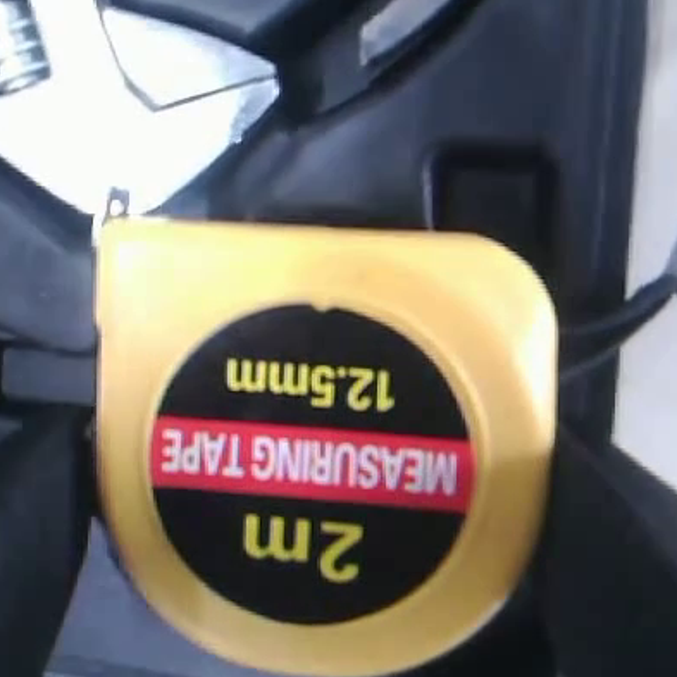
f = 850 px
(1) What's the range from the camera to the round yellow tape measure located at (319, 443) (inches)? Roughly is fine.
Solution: 4 inches
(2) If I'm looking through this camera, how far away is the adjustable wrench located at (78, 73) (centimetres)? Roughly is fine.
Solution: 14 centimetres
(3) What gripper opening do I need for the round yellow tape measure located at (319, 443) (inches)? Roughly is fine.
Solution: 2 inches
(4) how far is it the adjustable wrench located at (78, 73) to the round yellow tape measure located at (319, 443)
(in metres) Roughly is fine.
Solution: 0.08 metres
